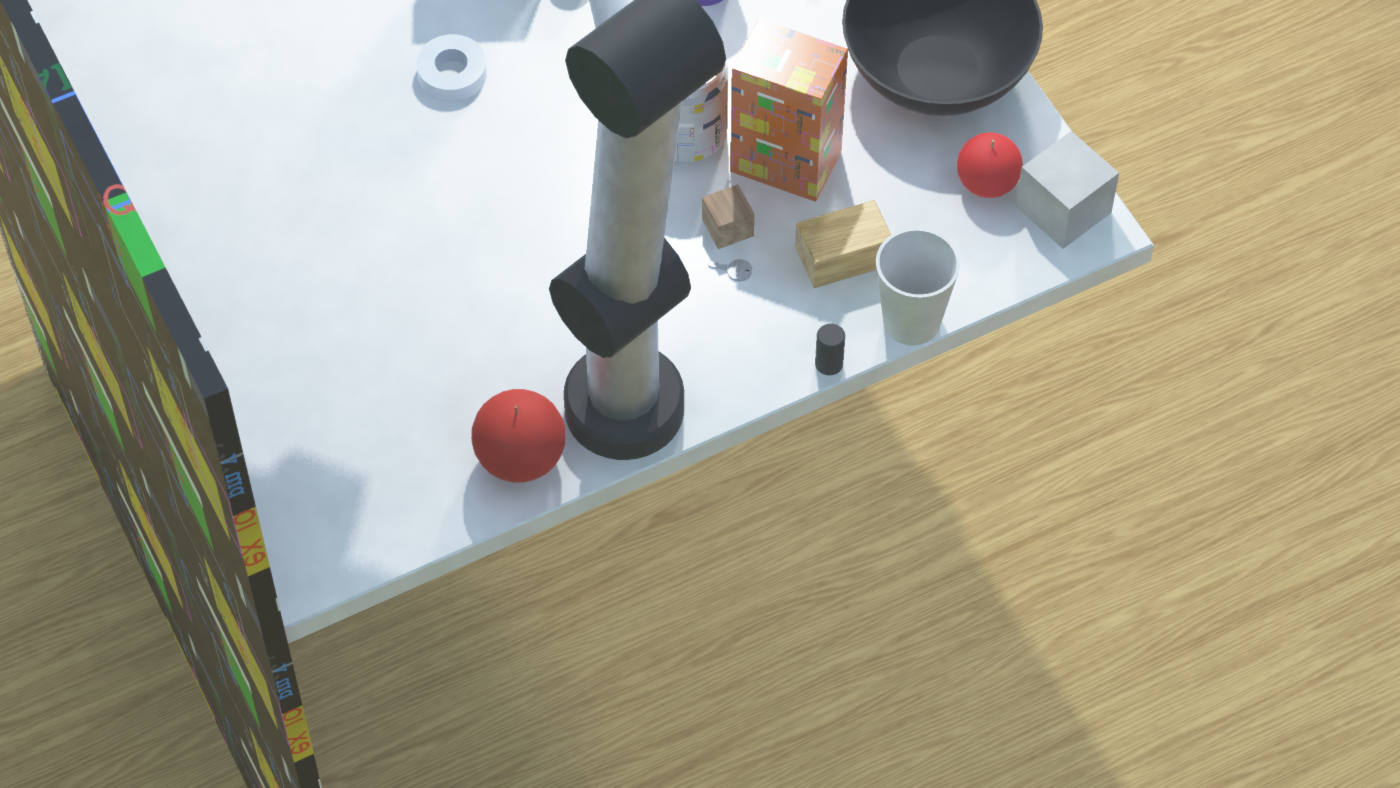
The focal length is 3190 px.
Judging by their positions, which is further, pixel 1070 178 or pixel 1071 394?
pixel 1071 394

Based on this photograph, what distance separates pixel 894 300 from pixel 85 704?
1.290 m

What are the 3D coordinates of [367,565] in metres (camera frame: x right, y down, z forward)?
(-0.292, 0.151, 2.799)

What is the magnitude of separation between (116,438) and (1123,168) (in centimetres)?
141.9

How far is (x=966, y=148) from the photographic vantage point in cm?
298.1

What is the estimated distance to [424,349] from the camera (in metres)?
2.918

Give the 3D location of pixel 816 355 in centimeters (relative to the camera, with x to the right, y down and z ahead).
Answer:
(10.6, -3.5, 289.0)

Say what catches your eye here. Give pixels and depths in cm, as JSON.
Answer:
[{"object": "block", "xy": [841, 243], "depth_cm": 293.0}, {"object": "key", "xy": [735, 269], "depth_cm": 296.2}]

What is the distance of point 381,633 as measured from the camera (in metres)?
3.732

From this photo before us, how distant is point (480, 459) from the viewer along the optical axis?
2808 mm

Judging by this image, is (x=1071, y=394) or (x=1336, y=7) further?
(x=1336, y=7)

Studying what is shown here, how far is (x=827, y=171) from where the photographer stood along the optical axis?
3.006 metres

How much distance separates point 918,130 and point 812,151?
0.507ft

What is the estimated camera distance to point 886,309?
9.468 ft

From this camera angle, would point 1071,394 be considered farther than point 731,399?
Yes

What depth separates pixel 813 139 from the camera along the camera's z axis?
9.599ft

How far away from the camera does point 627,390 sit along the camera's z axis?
2.796 m

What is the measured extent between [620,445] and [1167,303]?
1.332 m
